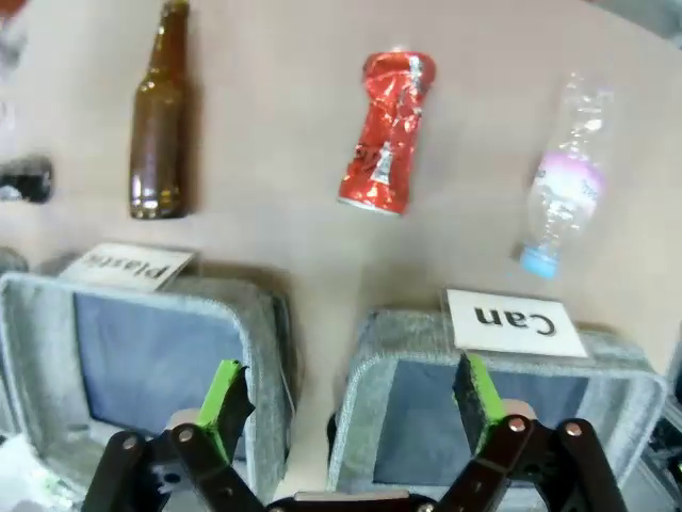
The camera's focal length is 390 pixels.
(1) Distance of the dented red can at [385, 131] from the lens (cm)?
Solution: 27.0 centimetres
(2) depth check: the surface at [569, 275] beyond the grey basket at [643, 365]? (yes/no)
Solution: yes
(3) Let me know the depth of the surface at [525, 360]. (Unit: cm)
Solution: 25.0 centimetres
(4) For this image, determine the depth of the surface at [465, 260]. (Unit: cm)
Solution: 32.1 centimetres
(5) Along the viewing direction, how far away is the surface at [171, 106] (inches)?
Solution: 10.9 inches
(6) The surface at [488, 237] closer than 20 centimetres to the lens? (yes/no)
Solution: no
